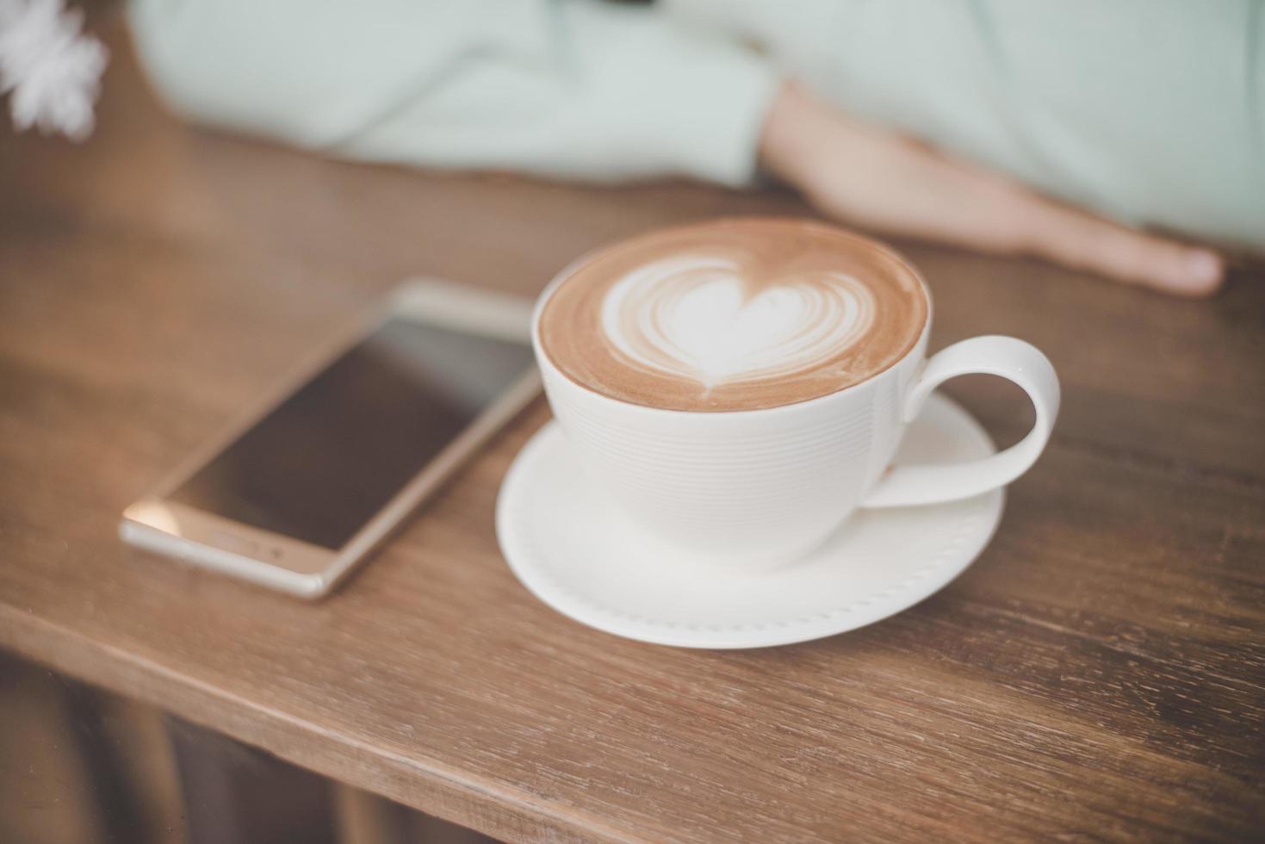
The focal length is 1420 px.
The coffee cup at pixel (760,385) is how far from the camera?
around 33.7 cm
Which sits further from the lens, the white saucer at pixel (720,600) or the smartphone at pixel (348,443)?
the smartphone
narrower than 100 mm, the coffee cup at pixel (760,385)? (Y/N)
Y
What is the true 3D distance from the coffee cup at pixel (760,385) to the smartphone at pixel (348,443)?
around 15.1 cm
